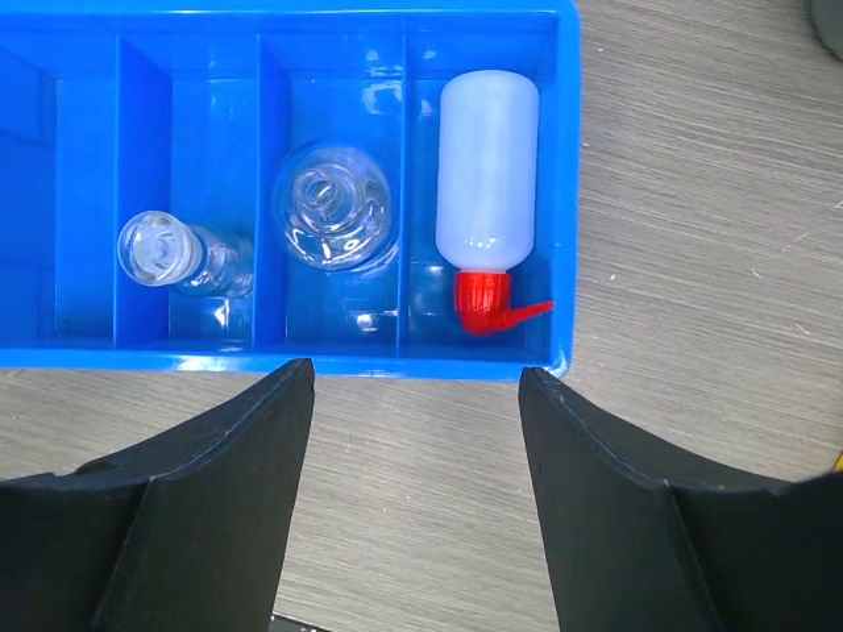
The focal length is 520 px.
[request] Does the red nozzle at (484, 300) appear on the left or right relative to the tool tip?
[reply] right
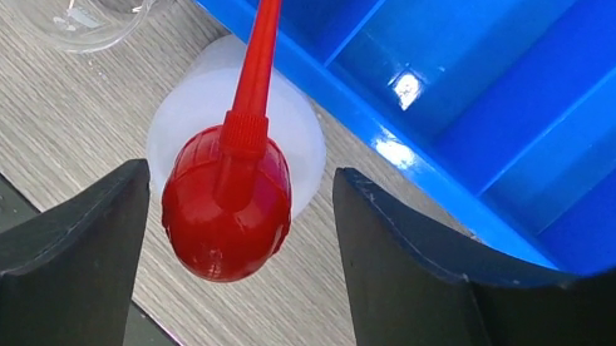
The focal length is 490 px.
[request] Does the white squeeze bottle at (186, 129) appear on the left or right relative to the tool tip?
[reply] left
